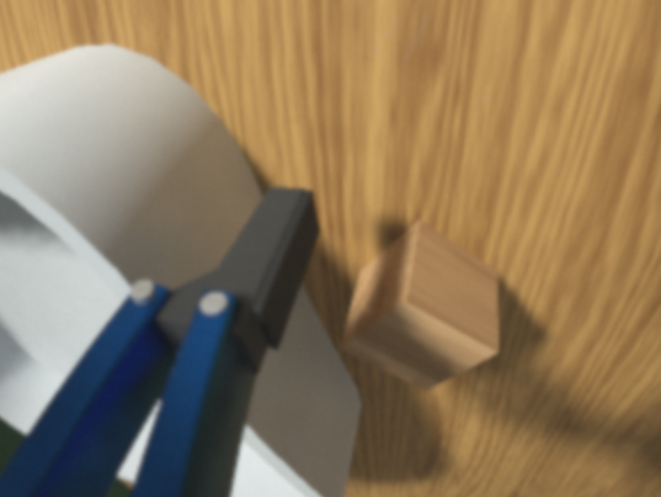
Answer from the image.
Q1. What's the camera depth reading for the point at x=72, y=58?
A1. approx. 0.120 meters

Q2. which one closer to camera, the block at x=424, y=310 or the point at x=451, y=454?
A2. the block at x=424, y=310

Q3. What's the camera depth reading for the bin at x=122, y=211?
A3. approx. 0.099 meters

Q4. In this picture, how far from the camera is the point at x=522, y=424?
A4. approx. 0.209 meters

Q5. Quick one: the point at x=348, y=92 nearer the lens than the point at x=552, y=468? Return a boolean.
A5. true

Q6. How far away from the viewer does the point at x=53, y=342 sit?
A6. approx. 0.280 meters

Q7. Guess how far the point at x=506, y=308 is from the lens.
A7. approx. 0.153 meters

